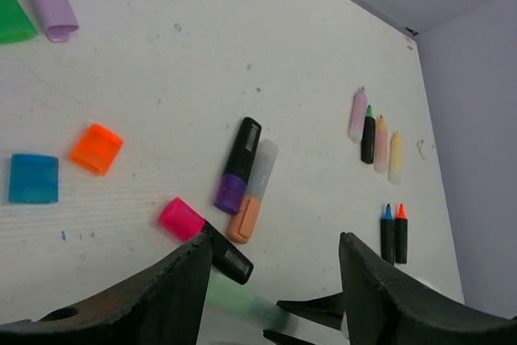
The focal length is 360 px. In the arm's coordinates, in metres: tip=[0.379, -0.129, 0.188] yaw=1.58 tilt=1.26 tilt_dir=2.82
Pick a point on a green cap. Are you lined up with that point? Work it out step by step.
Green cap: pixel (17, 28)
Spot straight below the gripper: (115, 255)
Offset right in the image ~ -0.088 m
Offset up in the image ~ 0.143 m
Image right, in the arm's axes = (cos(yaw), sin(yaw)) = (cos(1.58), sin(1.58)) = (-0.009, 1.000)
Image up, in the arm's axes = (-sin(yaw), cos(yaw)) = (-1.000, -0.009)
Move = offset right * image right + offset up * image up = -0.088 * (-0.009, 1.000) + 0.143 * (-1.000, -0.009) = (-0.142, -0.089) m
Goal = tip + move = (0.379, -0.129) + (-0.142, -0.089) = (0.237, -0.218) m
Distance to move = sqrt((-0.142)**2 + (-0.089)**2) = 0.168 m
Lined up (within 0.02 m)? 0.168 >= 0.02, so no
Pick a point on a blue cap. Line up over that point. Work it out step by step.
Blue cap: pixel (33, 173)
Spot straight below the gripper: (115, 255)
Offset right in the image ~ -0.062 m
Offset up in the image ~ 0.049 m
Image right, in the arm's axes = (cos(yaw), sin(yaw)) = (cos(1.58), sin(1.58)) = (-0.009, 1.000)
Image up, in the arm's axes = (-sin(yaw), cos(yaw)) = (-1.000, -0.009)
Move = offset right * image right + offset up * image up = -0.062 * (-0.009, 1.000) + 0.049 * (-1.000, -0.009) = (-0.048, -0.062) m
Goal = tip + move = (0.379, -0.129) + (-0.048, -0.062) = (0.331, -0.191) m
Distance to move = sqrt((-0.048)**2 + (-0.062)**2) = 0.078 m
Lined up before moving (within 0.02 m)? 0.078 >= 0.02, so no
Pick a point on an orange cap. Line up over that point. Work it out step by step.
Orange cap: pixel (95, 153)
Spot straight below the gripper: (115, 255)
Offset right in the image ~ -0.028 m
Offset up in the image ~ 0.071 m
Image right, in the arm's axes = (cos(yaw), sin(yaw)) = (cos(1.58), sin(1.58)) = (-0.009, 1.000)
Image up, in the arm's axes = (-sin(yaw), cos(yaw)) = (-1.000, -0.009)
Move = offset right * image right + offset up * image up = -0.028 * (-0.009, 1.000) + 0.071 * (-1.000, -0.009) = (-0.071, -0.029) m
Goal = tip + move = (0.379, -0.129) + (-0.071, -0.029) = (0.308, -0.158) m
Distance to move = sqrt((-0.071)**2 + (-0.029)**2) = 0.077 m
Lined up before moving (within 0.02 m)? 0.077 >= 0.02, so no
